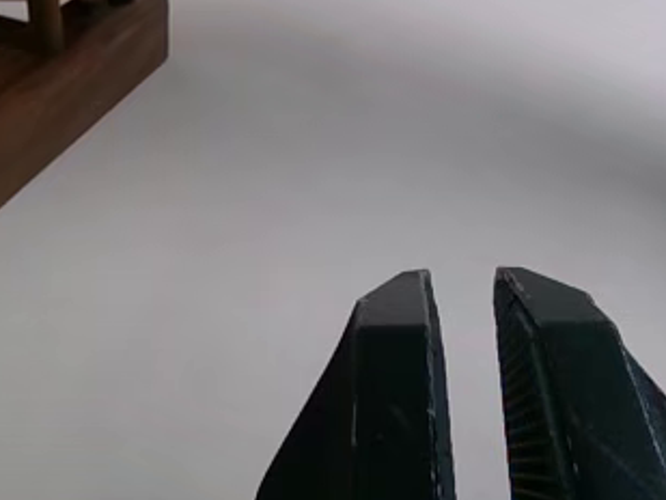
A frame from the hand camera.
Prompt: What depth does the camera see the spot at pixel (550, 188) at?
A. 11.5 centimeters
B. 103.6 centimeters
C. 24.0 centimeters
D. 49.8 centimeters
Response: C.

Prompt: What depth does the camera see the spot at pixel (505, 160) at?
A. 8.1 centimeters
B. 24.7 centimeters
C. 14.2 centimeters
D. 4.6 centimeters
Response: B.

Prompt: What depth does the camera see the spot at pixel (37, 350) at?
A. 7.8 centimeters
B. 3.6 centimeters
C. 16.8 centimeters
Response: C.

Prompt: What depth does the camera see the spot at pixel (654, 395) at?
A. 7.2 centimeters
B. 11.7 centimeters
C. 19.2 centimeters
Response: A.

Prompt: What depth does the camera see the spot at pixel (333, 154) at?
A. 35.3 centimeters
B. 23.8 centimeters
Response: B.

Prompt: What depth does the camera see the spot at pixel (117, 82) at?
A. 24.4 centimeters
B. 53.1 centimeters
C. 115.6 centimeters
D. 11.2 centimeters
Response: A.

